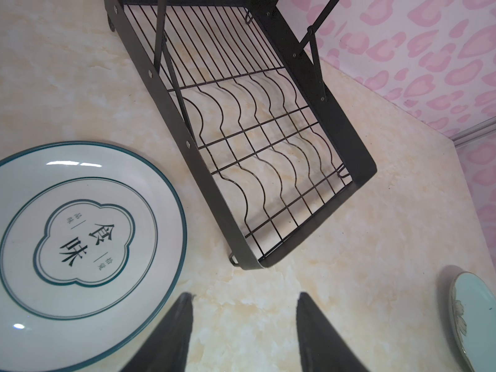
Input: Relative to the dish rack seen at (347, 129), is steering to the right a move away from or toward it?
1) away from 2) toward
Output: 2) toward
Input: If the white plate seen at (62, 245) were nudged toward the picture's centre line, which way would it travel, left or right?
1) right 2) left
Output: 1) right
